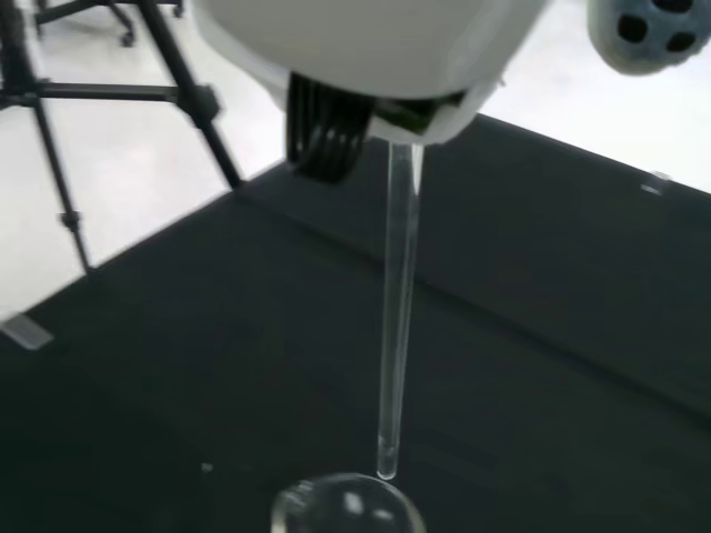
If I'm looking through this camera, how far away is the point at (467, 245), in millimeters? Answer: 666 millimeters
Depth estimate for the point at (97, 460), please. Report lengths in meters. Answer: 0.45 meters
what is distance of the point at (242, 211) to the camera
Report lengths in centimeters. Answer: 68 centimeters
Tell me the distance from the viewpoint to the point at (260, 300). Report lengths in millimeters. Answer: 584 millimeters
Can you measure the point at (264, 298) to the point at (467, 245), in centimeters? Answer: 21 centimeters
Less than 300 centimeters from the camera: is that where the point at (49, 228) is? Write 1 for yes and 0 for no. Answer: 1
